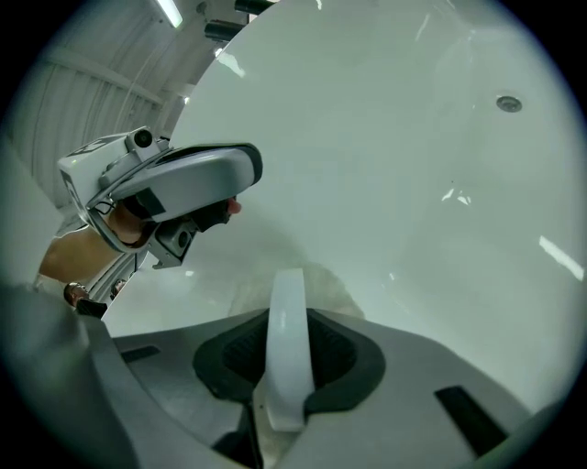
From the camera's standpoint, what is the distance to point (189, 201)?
8.3 centimetres

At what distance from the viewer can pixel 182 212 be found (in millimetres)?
87

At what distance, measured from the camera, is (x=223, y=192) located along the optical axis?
86 mm

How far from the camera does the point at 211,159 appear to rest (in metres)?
0.073

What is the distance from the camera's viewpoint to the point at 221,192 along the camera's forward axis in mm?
86

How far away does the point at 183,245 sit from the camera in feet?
0.454

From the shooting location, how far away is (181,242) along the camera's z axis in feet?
0.442
